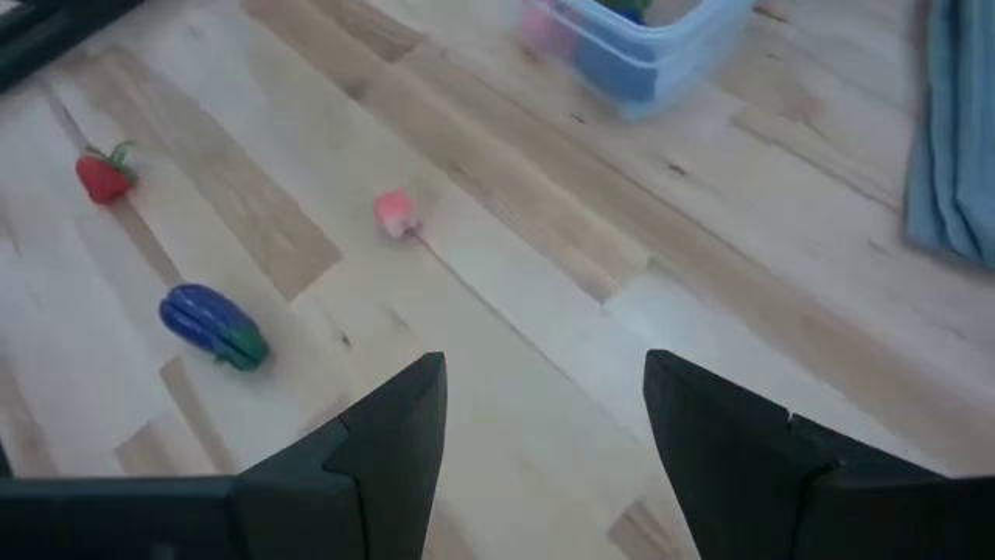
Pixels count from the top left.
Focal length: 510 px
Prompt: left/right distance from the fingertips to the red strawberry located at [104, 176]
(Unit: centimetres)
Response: 30.6 to the left

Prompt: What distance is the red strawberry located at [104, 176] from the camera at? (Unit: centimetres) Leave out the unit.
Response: 37.3

